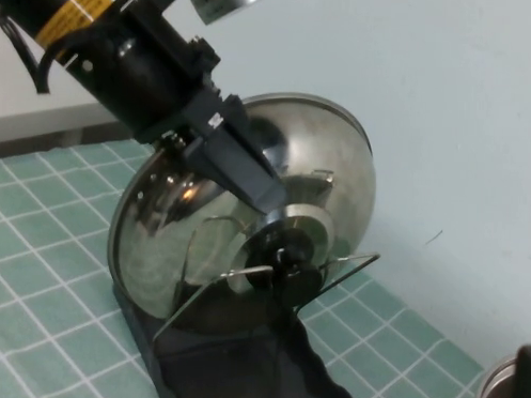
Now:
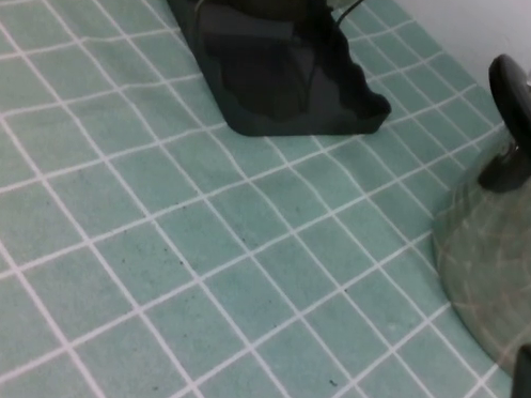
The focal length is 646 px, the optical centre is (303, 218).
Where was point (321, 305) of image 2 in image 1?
out of view
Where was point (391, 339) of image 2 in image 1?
out of view
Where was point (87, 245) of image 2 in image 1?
out of view
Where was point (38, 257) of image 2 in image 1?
out of view
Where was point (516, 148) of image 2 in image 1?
out of view
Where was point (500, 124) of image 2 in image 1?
[471, 382]
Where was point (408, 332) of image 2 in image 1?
out of view
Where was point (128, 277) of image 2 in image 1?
out of view
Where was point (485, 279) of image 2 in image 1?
out of view
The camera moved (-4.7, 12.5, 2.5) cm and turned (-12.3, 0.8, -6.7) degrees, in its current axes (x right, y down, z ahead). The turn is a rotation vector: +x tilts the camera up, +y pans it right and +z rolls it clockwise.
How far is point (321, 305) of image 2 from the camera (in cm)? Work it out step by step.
Match in image 1: out of view, so can't triangulate
Estimated depth ≈ 39.8 cm
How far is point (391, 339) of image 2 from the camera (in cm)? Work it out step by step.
Match in image 1: out of view, so can't triangulate
Estimated depth ≈ 40.6 cm
